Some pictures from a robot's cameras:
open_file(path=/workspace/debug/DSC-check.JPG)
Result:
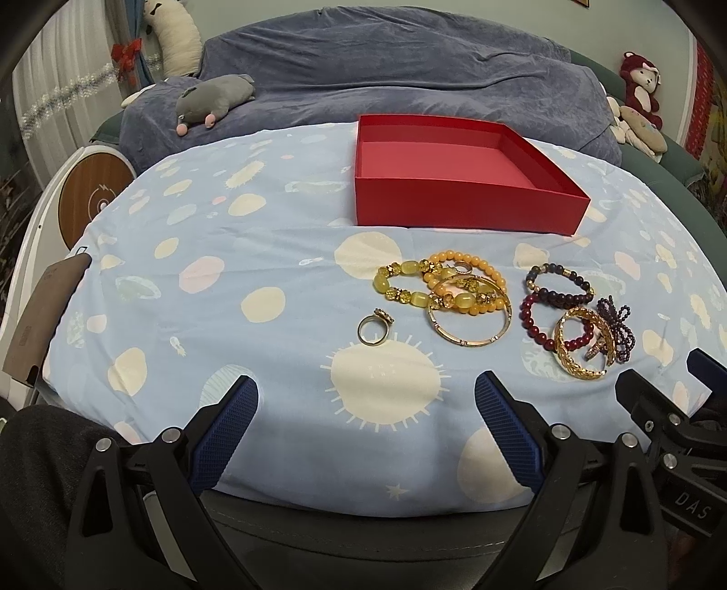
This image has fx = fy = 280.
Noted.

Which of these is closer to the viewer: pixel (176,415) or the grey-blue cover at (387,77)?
pixel (176,415)
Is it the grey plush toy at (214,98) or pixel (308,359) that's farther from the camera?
the grey plush toy at (214,98)
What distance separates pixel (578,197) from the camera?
about 20.4 centimeters
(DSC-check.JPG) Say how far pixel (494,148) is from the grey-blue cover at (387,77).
about 96.7 centimeters
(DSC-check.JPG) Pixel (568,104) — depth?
about 80.9 centimeters
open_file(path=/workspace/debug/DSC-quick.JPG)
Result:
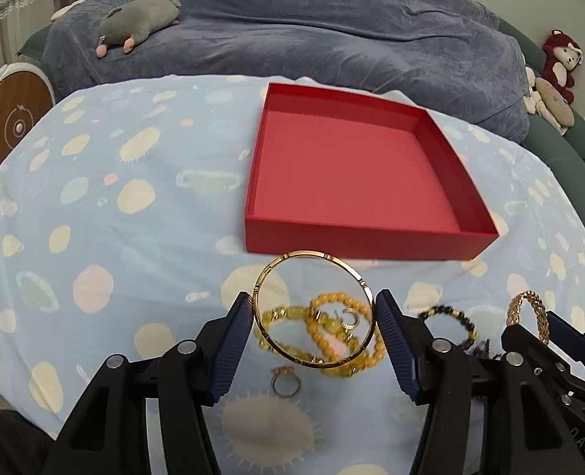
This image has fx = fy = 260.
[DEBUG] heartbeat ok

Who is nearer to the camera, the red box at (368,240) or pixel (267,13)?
the red box at (368,240)
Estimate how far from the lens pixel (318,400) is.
about 16.1 centimeters
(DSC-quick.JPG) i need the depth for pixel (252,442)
about 13.8 centimeters
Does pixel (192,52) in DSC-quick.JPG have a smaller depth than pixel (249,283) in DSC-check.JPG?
no
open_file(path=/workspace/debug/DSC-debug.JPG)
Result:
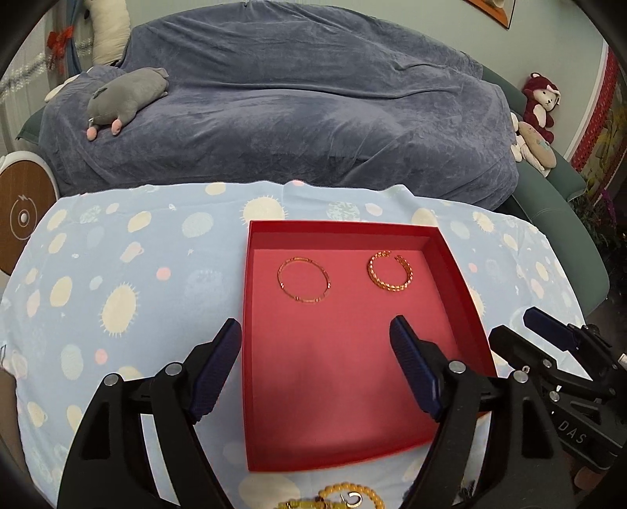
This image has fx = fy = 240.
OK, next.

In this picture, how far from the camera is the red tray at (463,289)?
about 24.1 centimeters
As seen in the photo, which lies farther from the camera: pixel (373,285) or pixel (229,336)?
pixel (373,285)
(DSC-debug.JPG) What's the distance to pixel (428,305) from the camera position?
about 27.3 centimeters
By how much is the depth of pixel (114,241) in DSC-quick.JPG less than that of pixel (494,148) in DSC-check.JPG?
17.9 centimeters
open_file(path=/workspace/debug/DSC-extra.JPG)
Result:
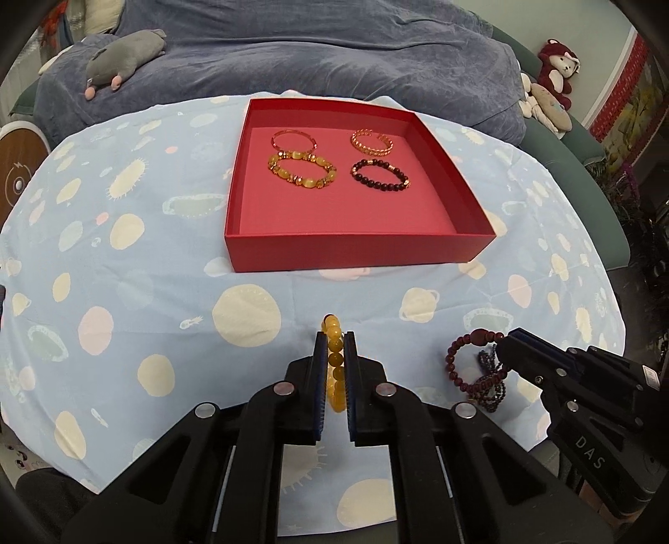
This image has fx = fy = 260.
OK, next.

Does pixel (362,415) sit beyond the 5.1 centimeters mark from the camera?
yes
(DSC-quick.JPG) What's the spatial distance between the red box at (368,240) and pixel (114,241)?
about 23.0 centimeters
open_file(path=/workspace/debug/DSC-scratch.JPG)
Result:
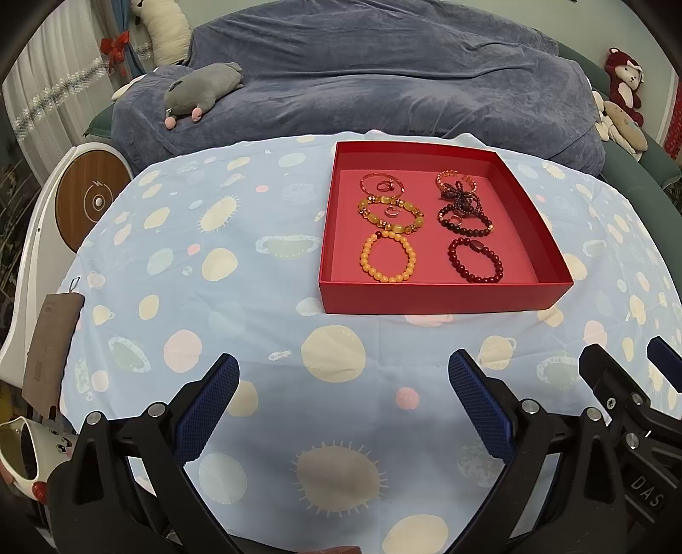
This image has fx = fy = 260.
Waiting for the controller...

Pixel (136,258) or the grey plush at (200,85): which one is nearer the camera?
pixel (136,258)
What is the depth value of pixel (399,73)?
about 89.4 centimeters
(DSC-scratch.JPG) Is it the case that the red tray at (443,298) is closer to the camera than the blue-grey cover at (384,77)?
yes
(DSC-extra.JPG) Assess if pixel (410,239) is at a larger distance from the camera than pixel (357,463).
yes
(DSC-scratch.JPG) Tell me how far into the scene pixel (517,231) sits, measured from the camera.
about 28.1 centimeters
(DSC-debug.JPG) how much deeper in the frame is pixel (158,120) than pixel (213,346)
about 53.2 centimeters
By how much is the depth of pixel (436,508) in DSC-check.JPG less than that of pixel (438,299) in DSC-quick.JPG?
10.3 centimeters
